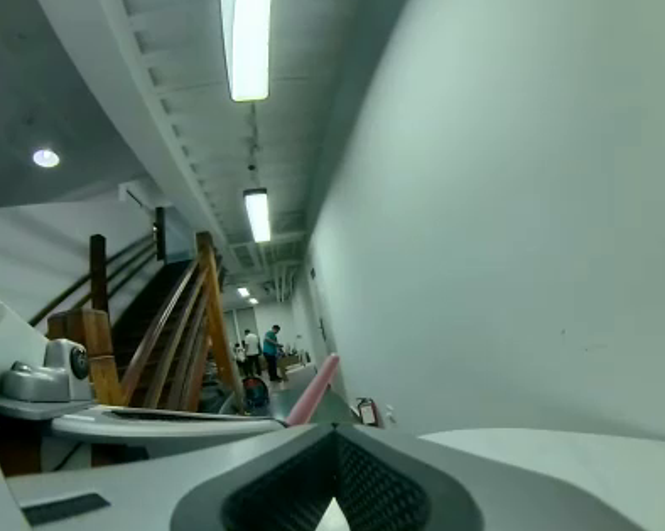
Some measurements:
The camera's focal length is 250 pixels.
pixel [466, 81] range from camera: 0.61 meters
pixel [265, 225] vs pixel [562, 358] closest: Pixel [562, 358]
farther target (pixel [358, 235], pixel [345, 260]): Pixel [345, 260]
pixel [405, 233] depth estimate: 1.08 meters
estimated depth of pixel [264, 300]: 5.53 meters
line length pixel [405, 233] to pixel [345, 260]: 0.97 meters
